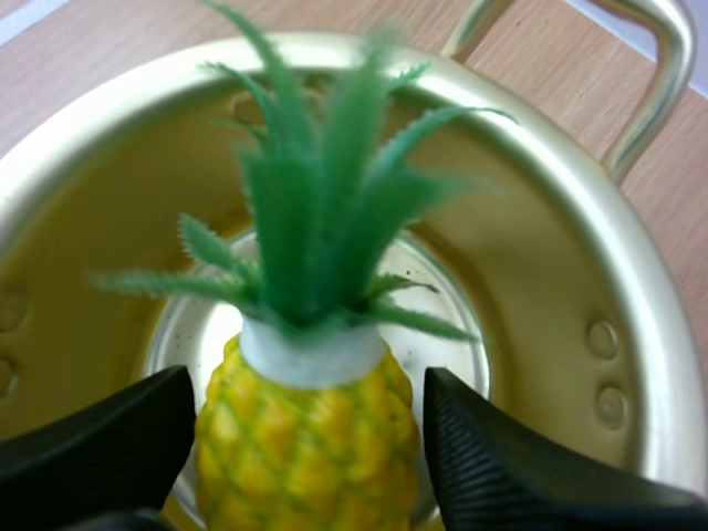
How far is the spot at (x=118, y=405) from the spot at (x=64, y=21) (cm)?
18.9 cm.

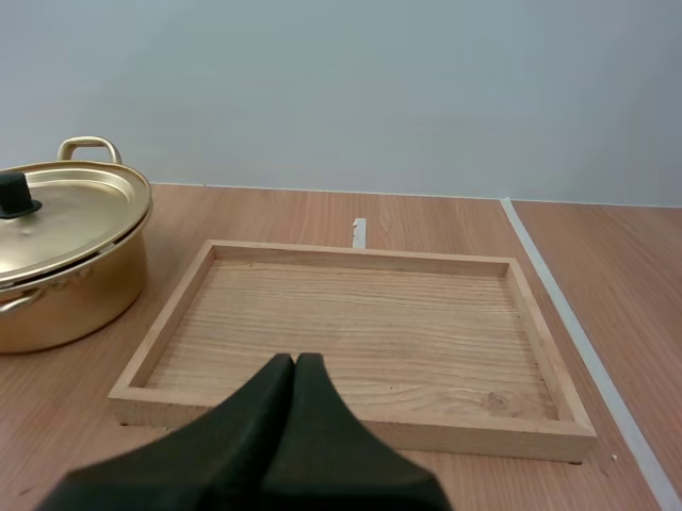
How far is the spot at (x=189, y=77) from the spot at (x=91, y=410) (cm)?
32.5 cm.

